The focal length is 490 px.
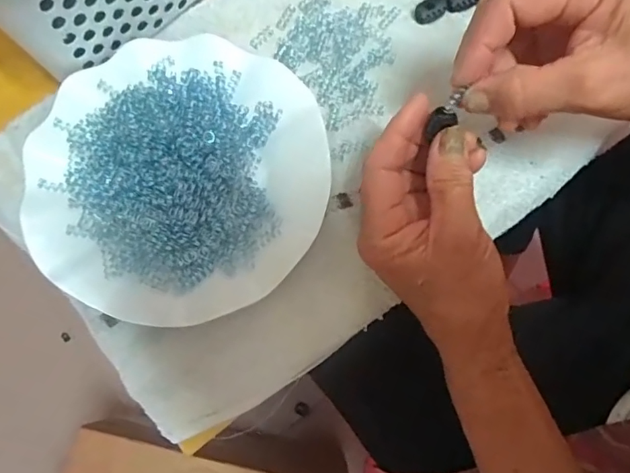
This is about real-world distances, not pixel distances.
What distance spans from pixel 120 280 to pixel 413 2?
0.921 ft

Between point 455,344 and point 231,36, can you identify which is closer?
point 455,344

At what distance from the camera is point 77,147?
313mm

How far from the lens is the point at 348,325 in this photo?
30.6cm

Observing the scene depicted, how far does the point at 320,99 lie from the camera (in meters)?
0.340

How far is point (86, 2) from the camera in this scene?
0.286m

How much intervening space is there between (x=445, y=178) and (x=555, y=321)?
10.35 inches

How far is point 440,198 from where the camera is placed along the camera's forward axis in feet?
0.863

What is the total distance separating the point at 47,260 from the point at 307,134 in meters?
0.174

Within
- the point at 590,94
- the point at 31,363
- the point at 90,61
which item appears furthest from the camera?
the point at 31,363

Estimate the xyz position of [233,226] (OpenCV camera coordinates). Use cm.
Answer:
(-5.0, -0.6, 30.2)

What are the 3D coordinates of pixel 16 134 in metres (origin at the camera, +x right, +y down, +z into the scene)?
(-0.195, -0.066, 0.322)

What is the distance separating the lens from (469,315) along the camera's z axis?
0.254m

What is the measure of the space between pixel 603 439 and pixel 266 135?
0.306 metres

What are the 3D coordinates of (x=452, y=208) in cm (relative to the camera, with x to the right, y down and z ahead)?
(7.2, -1.4, 25.7)

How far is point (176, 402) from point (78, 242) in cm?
11.3

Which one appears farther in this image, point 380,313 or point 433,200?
point 380,313

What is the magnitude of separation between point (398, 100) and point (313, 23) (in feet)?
0.274

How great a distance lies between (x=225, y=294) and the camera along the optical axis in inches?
11.42

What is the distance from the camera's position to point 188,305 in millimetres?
289

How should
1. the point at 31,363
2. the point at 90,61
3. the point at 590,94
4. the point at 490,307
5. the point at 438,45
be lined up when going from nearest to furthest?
1. the point at 590,94
2. the point at 490,307
3. the point at 90,61
4. the point at 438,45
5. the point at 31,363

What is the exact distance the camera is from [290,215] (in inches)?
11.90

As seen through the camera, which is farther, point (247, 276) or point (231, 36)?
point (231, 36)
